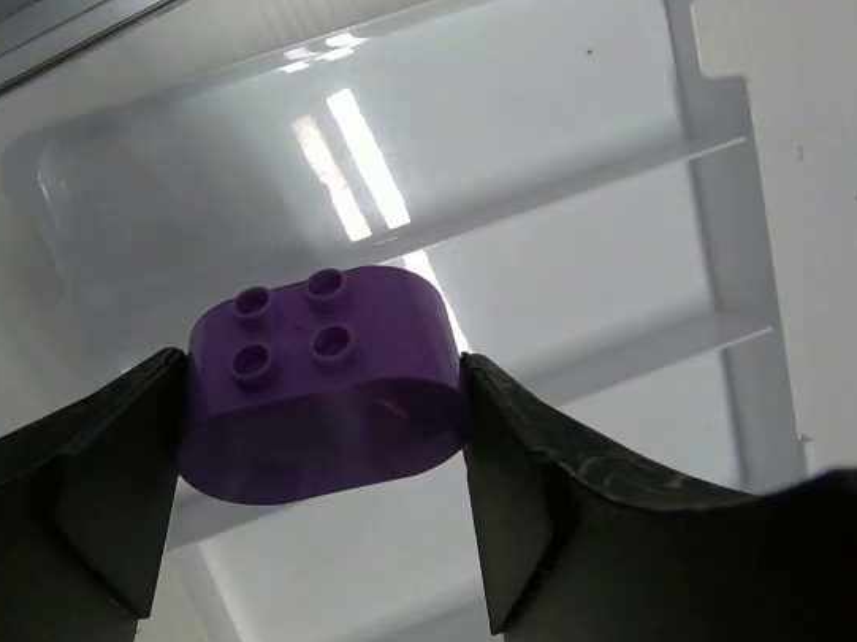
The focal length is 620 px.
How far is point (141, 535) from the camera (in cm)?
11.1
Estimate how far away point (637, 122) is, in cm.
26.9
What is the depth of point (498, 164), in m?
0.264
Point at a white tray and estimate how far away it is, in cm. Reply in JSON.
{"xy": [523, 140], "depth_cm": 26.4}
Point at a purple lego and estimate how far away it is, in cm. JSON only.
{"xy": [325, 378], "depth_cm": 11.7}
